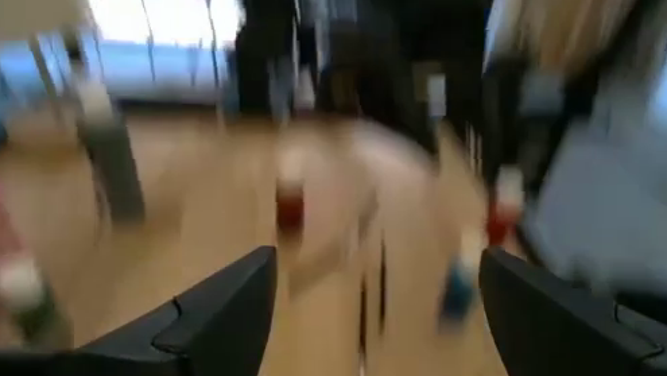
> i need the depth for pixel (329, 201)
60.1cm or so.
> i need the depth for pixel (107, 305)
43.6cm or so.
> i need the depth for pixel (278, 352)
41.0cm or so.
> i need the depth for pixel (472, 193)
64.9cm or so.
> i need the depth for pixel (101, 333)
41.0cm or so.
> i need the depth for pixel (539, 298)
7.9cm or so.
